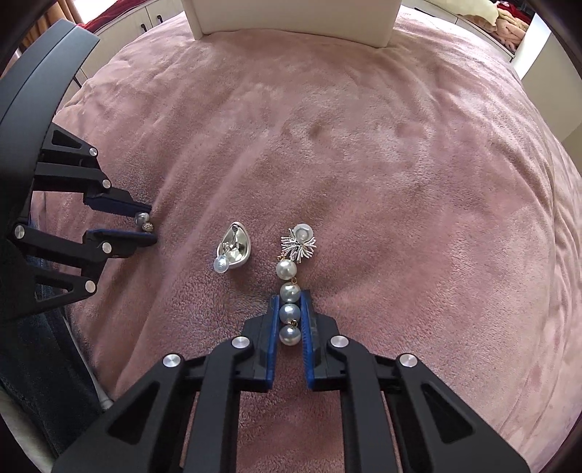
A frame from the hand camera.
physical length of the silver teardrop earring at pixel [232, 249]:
28 mm
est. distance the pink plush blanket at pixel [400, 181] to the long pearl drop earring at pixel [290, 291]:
101 mm
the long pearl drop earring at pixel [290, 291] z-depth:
116 mm
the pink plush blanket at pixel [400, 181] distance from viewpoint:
134 mm
